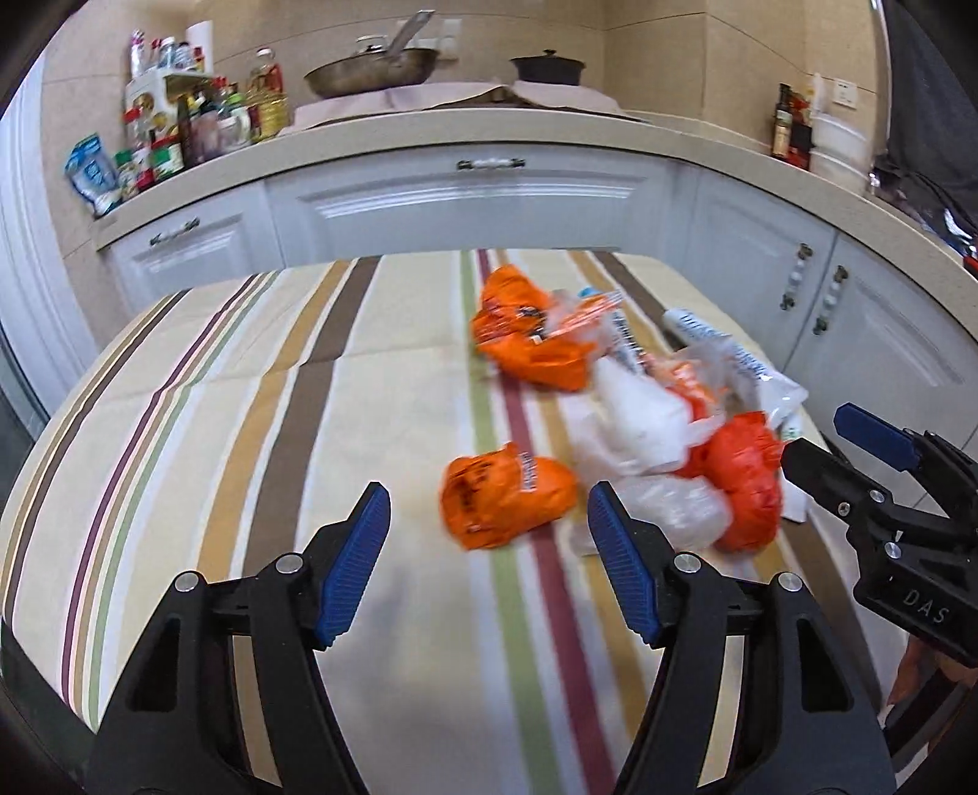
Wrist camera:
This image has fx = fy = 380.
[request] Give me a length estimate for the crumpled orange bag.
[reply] 6.0cm.
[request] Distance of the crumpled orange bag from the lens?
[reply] 14.5cm.
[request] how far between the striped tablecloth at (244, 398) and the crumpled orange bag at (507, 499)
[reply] 21.3cm.
